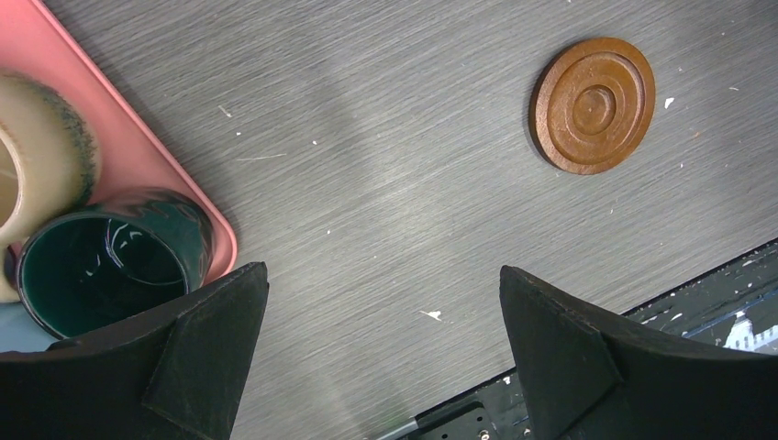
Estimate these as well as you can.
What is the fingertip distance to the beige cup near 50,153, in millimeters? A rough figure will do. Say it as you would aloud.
one hundred ninety-eight millimetres
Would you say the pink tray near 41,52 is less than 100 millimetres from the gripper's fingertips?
no
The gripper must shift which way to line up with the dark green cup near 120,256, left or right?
left
